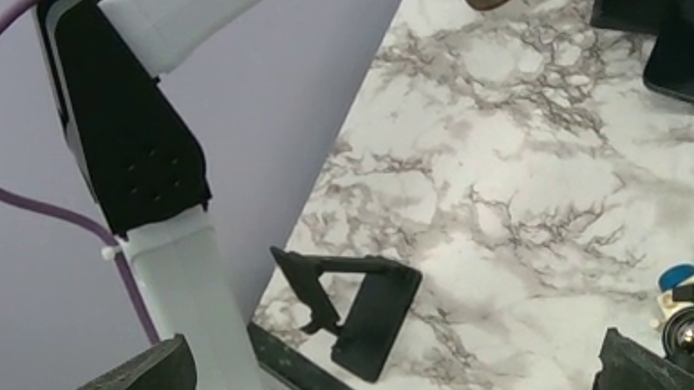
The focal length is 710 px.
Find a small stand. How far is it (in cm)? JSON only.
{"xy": [356, 306], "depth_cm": 70.2}
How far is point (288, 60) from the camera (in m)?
0.831
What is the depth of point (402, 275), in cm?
66.9
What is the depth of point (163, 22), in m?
0.390
